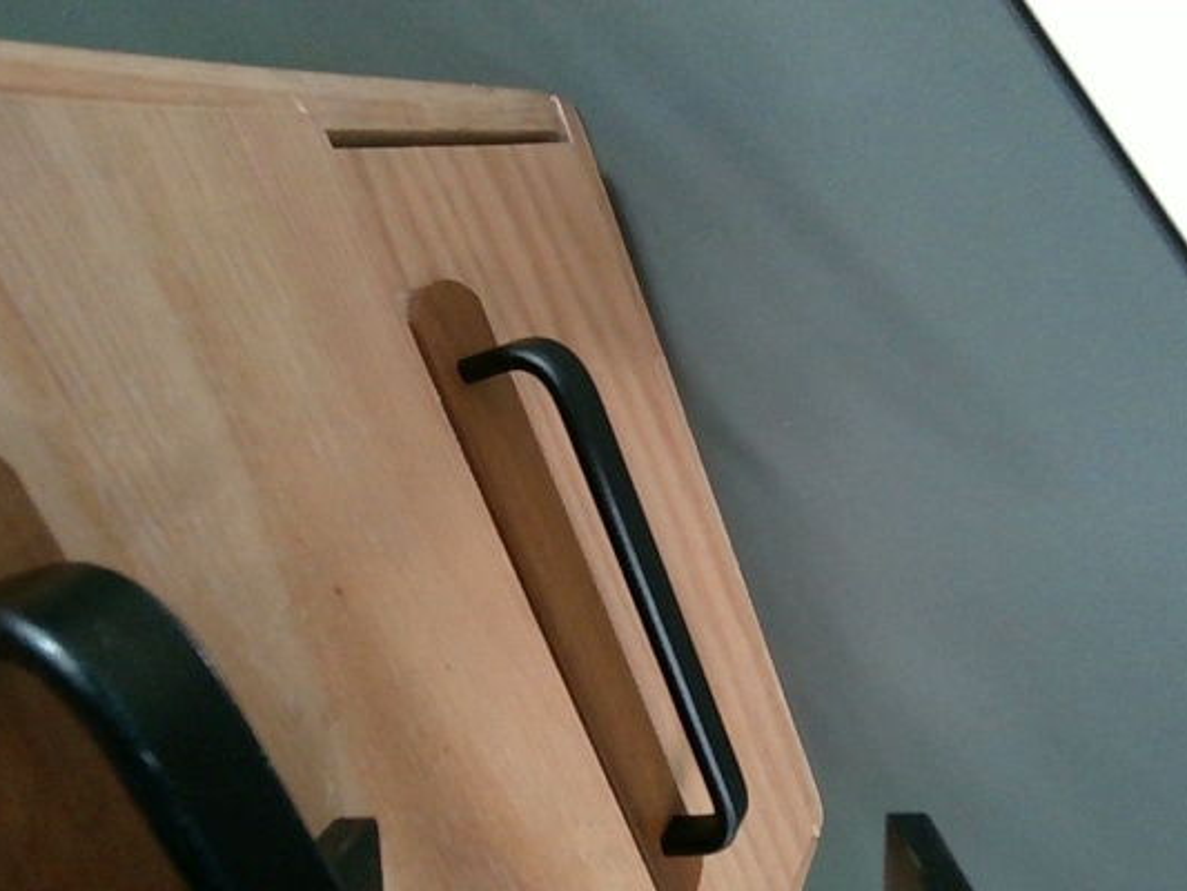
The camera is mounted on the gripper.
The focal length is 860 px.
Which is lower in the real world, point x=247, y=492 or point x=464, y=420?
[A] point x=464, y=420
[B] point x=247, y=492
[A] point x=464, y=420
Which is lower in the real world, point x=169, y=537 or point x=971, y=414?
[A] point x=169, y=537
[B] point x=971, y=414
[B] point x=971, y=414
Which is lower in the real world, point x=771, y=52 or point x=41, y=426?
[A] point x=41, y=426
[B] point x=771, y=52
[B] point x=771, y=52
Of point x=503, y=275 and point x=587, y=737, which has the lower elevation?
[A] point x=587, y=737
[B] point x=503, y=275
[B] point x=503, y=275
